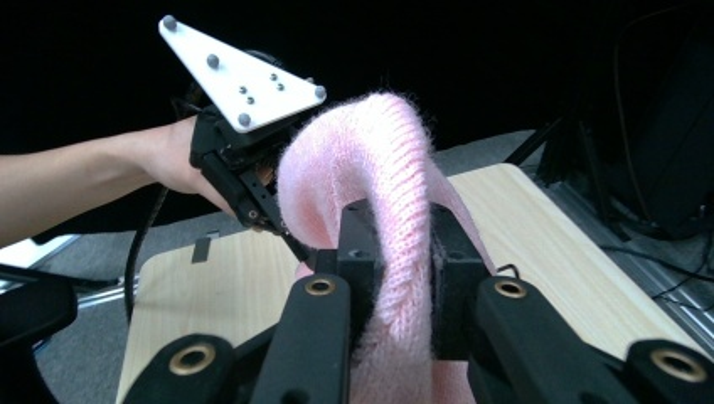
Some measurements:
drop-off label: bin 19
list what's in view A pink knitted item, black gripper jaws, a person's arm with a second black gripper device, a white plate with grey balls on it, a light wood tabletop and some cables.
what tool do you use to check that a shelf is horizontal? A spirit level
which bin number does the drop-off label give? Bin 19
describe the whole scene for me A black gripper in the foreground is holding a pink knitted item above a light wood surface. Behind it on the left, a person's arm reaches in with another black device that carries a white plate. The background is mostly dark, with grey flooring and some cables.
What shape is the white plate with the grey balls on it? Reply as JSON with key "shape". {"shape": "triangle"}
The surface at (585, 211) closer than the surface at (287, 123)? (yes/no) No
